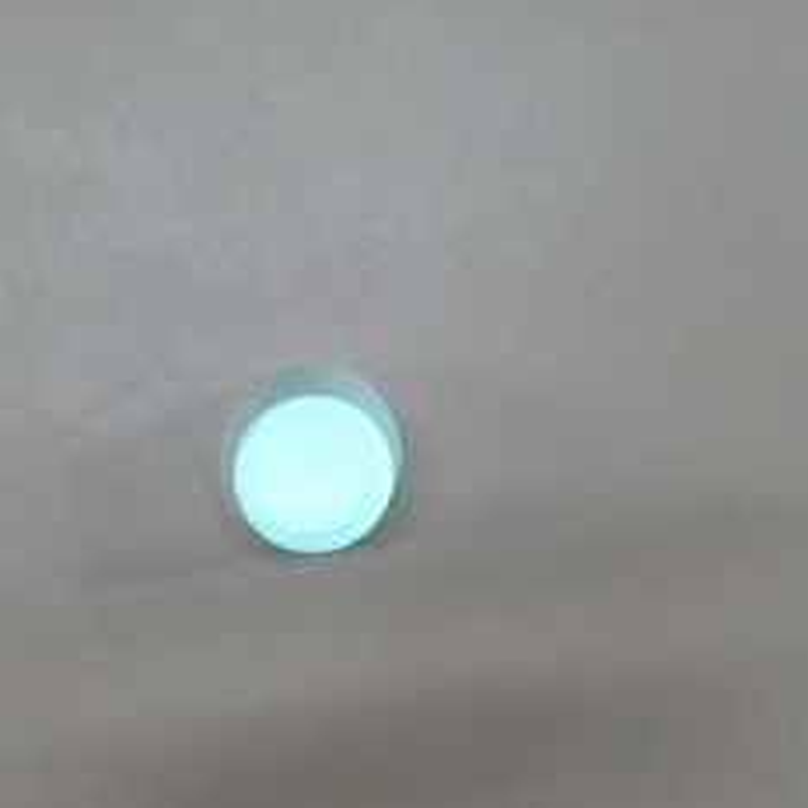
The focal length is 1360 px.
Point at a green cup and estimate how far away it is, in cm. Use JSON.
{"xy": [313, 463], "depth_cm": 47.5}
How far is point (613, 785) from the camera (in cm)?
57.6
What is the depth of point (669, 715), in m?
0.572
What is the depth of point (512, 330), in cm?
54.7
